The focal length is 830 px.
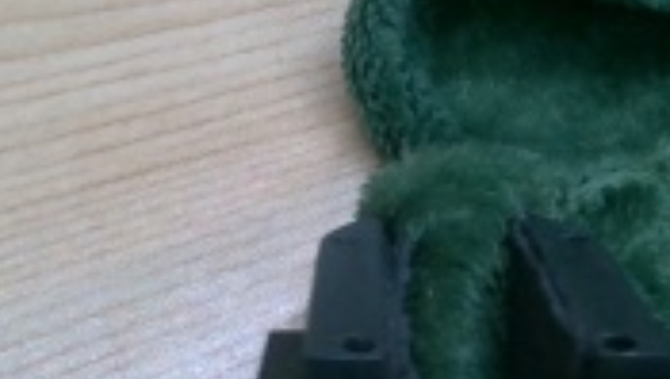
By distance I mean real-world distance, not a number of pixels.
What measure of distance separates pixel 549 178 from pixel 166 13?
0.210 feet

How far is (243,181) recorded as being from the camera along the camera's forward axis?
0.12 metres

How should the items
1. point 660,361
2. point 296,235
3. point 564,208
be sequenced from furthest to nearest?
1. point 296,235
2. point 564,208
3. point 660,361

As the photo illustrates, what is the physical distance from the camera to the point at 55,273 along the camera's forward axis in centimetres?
10.6

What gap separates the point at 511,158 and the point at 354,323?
0.03m

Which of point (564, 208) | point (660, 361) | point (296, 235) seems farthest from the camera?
point (296, 235)

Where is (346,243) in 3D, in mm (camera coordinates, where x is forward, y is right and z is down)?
(88, 1, 6)

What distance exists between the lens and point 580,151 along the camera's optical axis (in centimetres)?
10.5

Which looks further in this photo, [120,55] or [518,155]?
[120,55]

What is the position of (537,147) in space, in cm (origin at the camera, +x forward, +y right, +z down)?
(10.4, 2.6, -0.5)

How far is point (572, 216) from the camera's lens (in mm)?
93

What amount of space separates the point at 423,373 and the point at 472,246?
0.048ft

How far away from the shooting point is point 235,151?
11.8cm

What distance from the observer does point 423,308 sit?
0.288 feet

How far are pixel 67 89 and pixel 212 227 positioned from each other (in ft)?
0.10

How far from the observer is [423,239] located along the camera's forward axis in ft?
0.30

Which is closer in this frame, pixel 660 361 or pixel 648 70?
pixel 660 361

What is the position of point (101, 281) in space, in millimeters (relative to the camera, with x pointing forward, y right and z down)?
(107, -30, 12)

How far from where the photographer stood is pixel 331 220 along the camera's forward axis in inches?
4.53

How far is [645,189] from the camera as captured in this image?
0.09m

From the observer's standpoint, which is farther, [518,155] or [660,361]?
[518,155]

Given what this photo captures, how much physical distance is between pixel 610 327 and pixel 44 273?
70 mm

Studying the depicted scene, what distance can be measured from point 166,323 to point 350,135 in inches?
1.45
